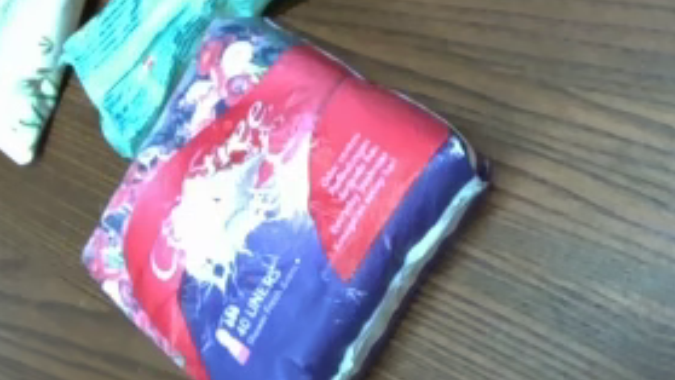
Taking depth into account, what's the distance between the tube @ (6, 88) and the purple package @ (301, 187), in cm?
22.3 cm
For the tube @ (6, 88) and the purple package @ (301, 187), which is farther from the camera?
the tube
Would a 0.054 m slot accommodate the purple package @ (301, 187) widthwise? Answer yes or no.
no
